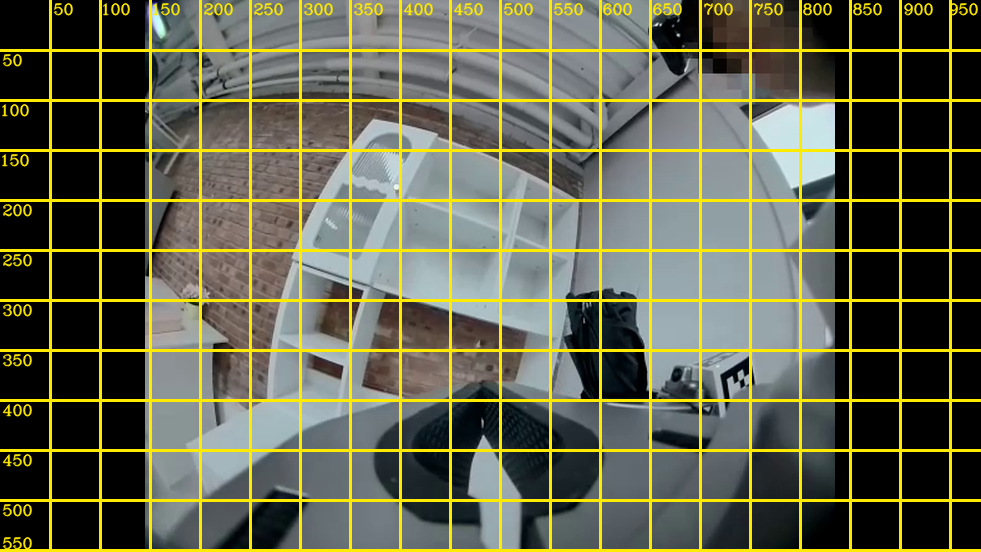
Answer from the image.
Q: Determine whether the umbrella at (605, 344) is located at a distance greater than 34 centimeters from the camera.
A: No.
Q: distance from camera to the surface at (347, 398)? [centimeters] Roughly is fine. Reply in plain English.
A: Depth: 46 centimeters.
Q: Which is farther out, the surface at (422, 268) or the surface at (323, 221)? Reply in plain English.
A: Farther: the surface at (422, 268)
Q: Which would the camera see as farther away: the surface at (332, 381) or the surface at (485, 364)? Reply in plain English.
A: That would be the surface at (485, 364).
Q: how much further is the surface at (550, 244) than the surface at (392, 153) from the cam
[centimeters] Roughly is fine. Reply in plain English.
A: The gap is 35 centimeters.
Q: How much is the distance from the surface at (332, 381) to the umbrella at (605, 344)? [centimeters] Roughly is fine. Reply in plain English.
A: Best guess: 98 centimeters.
